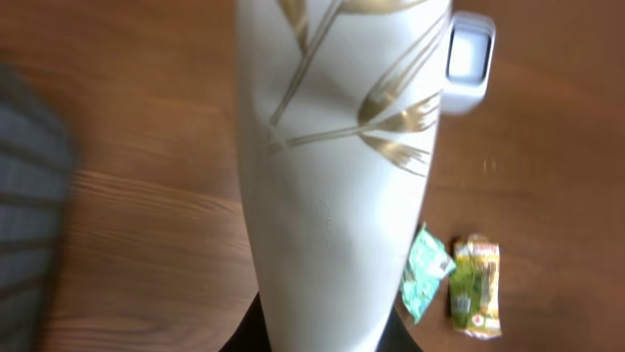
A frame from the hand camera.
the point at column 422, row 232 depth (from camera):
18.6 inches
the point at column 91, row 293 camera range:
14.6 inches
distance from the point at column 544, row 84 to the point at column 91, row 293:
32.6 inches
viewer distance to the point at column 102, row 251:
15.0 inches
spatial distance the point at column 478, row 301 to the point at column 422, row 232:
4.7 inches
